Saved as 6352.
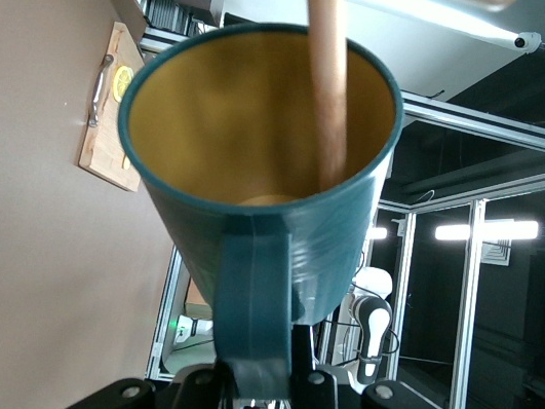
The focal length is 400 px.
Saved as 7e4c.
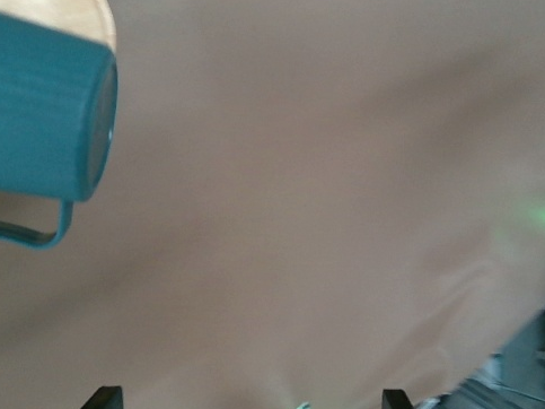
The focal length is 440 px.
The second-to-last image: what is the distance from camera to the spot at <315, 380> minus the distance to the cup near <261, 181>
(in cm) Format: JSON {"estimate_cm": -7.0}
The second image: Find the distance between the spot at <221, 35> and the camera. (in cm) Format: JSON {"estimate_cm": 49.5}
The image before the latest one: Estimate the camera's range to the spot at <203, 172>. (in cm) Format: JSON {"estimate_cm": 16.5}
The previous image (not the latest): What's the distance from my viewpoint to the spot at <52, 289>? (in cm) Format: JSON {"estimate_cm": 61.2}
